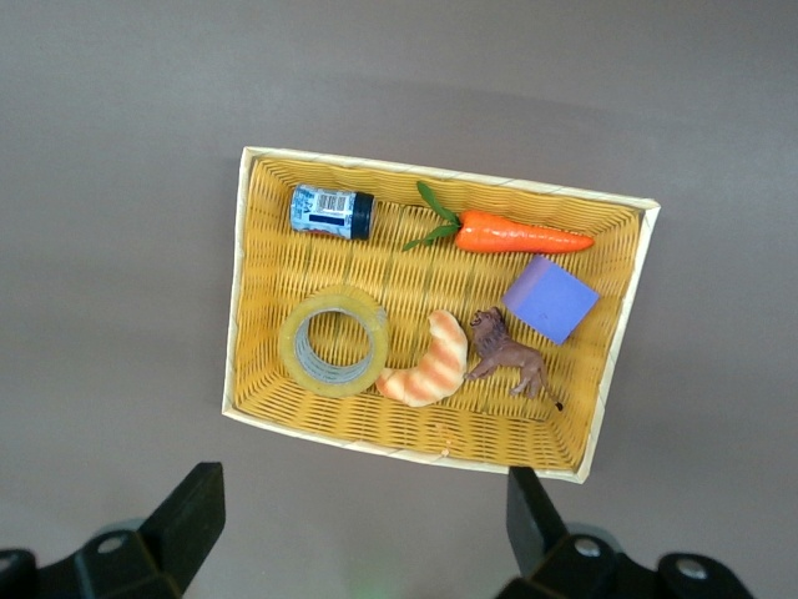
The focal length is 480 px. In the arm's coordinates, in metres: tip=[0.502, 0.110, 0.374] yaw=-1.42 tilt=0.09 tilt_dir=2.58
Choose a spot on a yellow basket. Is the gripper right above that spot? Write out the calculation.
Yellow basket: pixel (480, 429)
Spot straight below the gripper: (408, 294)
Error right in the picture ≈ 0.078 m
Error up in the picture ≈ -0.147 m
Picture right, in the arm's axes = (cos(yaw), sin(yaw)) = (cos(-1.42), sin(-1.42)) = (0.150, -0.989)
Picture up, in the arm's axes = (-sin(yaw), cos(yaw)) = (0.989, 0.150)
Move = error right × picture right + error up × picture up = 0.078 × (0.150, -0.989) + (-0.147) × (0.989, 0.150) = (-0.134, -0.099) m
Target = tip + move = (0.502, 0.110) + (-0.134, -0.099) = (0.368, 0.011) m
Distance to move = √((-0.134)² + (-0.099)²) = 0.167 m
Lined up (within 0.02 m)? 0.167 ≥ 0.02, so no
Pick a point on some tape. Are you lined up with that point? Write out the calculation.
Tape: pixel (328, 379)
Spot straight below the gripper: (408, 294)
Error right in the picture ≈ -0.084 m
Error up in the picture ≈ -0.084 m
Picture right, in the arm's axes = (cos(yaw), sin(yaw)) = (cos(-1.42), sin(-1.42)) = (0.150, -0.989)
Picture up, in the arm's axes = (-sin(yaw), cos(yaw)) = (0.989, 0.150)
Move = error right × picture right + error up × picture up = -0.084 × (0.150, -0.989) + (-0.084) × (0.989, 0.150) = (-0.096, 0.070) m
Target = tip + move = (0.502, 0.110) + (-0.096, 0.070) = (0.406, 0.180) m
Distance to move = √((-0.096)² + 0.070²) = 0.119 m
Lined up (within 0.02 m)? 0.119 ≥ 0.02, so no
